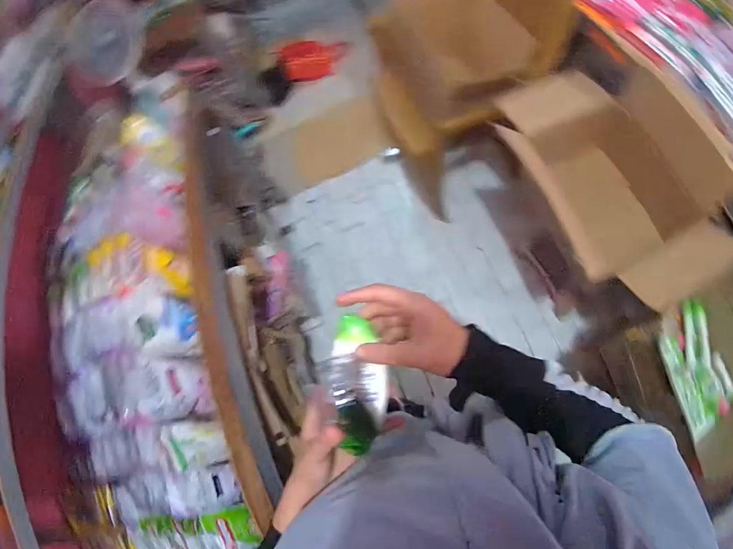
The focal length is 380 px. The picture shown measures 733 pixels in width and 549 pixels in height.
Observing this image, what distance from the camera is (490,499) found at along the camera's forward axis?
8.50 inches

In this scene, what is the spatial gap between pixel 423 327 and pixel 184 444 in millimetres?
509

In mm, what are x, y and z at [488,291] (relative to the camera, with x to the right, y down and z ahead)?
(439, 65, 1333)

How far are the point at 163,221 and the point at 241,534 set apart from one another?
64.6 centimetres

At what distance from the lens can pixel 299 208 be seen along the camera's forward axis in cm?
166.2

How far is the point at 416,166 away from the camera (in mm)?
1230

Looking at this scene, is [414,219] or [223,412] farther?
[414,219]

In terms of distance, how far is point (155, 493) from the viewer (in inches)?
20.85

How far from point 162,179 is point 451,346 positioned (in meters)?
0.76

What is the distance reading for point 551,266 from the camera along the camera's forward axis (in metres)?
1.20

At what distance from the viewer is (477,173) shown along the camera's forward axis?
1399mm

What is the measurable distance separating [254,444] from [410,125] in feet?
3.21

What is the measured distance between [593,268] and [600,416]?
1.182 ft

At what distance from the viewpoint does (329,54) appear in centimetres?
183.9

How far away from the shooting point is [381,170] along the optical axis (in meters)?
1.59

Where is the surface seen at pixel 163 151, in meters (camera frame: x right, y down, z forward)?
(-0.499, -0.283, 0.796)

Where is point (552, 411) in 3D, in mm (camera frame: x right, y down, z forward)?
(172, 134, 316)

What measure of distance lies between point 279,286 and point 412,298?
89.9cm

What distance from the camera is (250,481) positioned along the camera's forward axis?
24.22 inches
